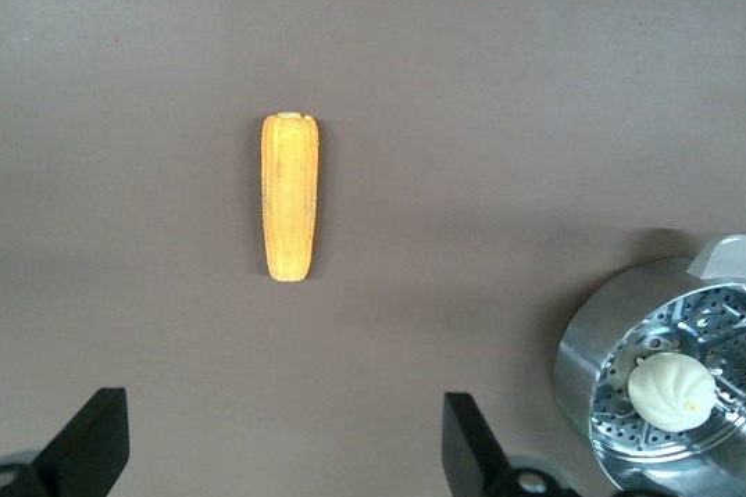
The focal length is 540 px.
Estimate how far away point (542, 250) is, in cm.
53.4
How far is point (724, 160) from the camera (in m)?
0.518
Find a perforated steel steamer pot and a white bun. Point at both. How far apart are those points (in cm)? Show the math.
Perforated steel steamer pot: pixel (602, 354), depth ~ 47.4 cm
White bun: pixel (671, 389), depth ~ 52.0 cm
Offset in the image plane ~ 10.3 cm
Depth offset = 52.0 - 47.4 = 4.6 cm
Distance = sqrt(offset in the image plane**2 + depth offset**2) = sqrt(10.3**2 + 4.6**2) = 11.3 cm
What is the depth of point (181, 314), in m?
0.541
